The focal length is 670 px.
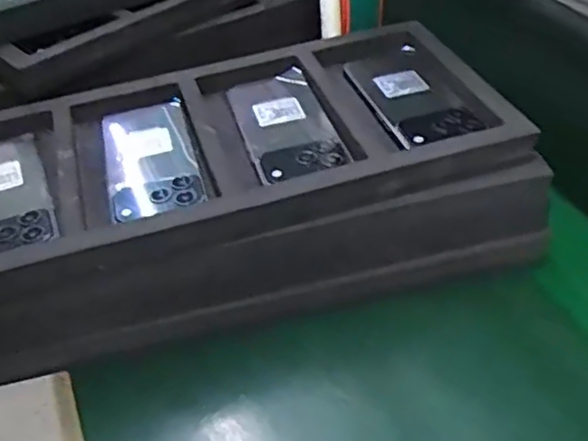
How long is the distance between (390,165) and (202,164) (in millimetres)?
149

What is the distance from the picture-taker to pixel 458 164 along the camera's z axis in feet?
1.66

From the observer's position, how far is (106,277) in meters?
0.49

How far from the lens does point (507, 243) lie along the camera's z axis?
0.55 metres

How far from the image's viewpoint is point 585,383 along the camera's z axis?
0.48 meters

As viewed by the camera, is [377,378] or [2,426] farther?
[2,426]

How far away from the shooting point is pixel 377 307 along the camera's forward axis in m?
0.52

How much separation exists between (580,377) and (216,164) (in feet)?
1.01

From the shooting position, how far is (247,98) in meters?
0.62

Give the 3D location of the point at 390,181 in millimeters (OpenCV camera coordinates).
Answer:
(72, -29, 499)

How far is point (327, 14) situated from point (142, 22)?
195mm

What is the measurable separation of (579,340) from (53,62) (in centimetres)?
51.3

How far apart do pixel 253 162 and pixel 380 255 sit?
124mm

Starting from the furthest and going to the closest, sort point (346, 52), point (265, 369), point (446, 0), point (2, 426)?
1. point (2, 426)
2. point (446, 0)
3. point (346, 52)
4. point (265, 369)

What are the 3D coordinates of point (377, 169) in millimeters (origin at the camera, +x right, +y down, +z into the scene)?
(61, -37, 496)

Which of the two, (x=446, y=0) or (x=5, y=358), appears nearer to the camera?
(x=5, y=358)

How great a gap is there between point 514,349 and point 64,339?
342 millimetres

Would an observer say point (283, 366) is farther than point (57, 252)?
Yes

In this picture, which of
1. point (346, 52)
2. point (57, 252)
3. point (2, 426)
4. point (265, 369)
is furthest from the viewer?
point (2, 426)

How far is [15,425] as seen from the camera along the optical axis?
1406 millimetres

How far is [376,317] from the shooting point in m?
0.52

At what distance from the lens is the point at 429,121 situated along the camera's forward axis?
55.7 centimetres

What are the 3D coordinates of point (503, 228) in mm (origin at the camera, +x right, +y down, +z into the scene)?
(168, 7, 543)
